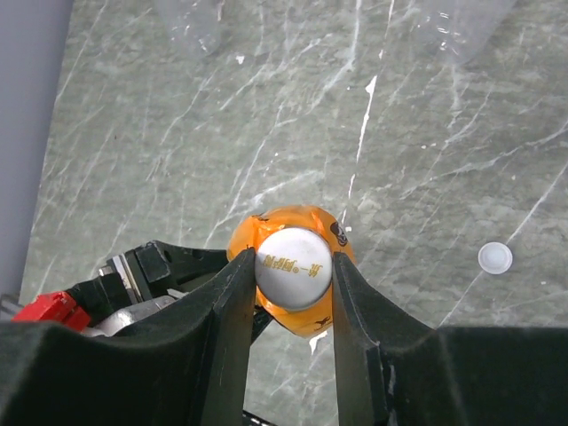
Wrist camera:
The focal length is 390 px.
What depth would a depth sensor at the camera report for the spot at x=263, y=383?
0.085 m
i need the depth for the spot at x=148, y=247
0.208 m
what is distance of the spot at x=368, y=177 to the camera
0.430 m
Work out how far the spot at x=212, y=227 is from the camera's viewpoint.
0.511 m
